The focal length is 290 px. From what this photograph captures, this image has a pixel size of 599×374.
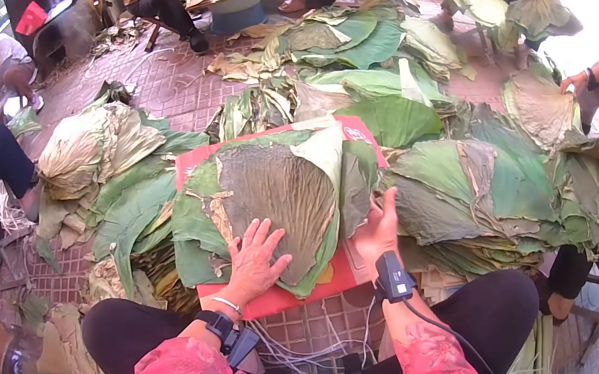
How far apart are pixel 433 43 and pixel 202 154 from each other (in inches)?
44.78

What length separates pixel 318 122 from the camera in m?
0.676

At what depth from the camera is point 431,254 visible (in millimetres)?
515

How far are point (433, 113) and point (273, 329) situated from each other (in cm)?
72.4

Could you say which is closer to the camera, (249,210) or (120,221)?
(249,210)

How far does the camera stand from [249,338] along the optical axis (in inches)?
15.16

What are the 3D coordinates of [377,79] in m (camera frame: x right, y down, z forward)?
(0.269, -0.375, 0.924)

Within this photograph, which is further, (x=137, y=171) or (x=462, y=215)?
(x=137, y=171)

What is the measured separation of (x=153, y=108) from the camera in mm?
1092

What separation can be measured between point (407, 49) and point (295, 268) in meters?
1.077

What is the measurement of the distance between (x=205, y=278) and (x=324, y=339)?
35.5cm

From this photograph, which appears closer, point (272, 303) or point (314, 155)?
point (272, 303)

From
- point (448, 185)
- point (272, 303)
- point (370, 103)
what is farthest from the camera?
point (370, 103)

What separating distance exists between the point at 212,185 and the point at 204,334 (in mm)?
307

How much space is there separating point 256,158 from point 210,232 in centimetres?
17.8

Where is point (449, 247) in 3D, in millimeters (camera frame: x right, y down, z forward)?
(298, 116, 506)

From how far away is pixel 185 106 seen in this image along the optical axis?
108.8cm

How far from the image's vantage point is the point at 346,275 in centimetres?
50.4

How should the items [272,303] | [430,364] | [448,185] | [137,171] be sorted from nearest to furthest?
[430,364]
[272,303]
[448,185]
[137,171]

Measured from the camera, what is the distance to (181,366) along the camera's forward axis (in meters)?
0.284

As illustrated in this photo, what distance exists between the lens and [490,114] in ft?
2.998

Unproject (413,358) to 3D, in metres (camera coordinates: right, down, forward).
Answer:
(0.143, 0.211, 0.291)

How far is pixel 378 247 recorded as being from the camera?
442 millimetres
